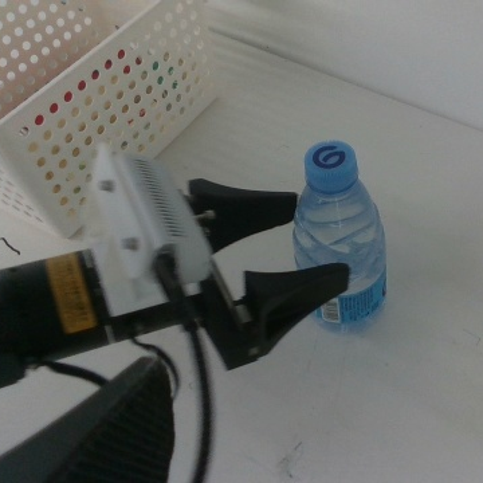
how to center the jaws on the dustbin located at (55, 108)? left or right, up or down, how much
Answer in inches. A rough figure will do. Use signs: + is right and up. [-9, 0]
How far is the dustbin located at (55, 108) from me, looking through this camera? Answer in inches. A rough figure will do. 19
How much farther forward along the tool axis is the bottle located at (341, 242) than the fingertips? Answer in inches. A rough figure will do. 10
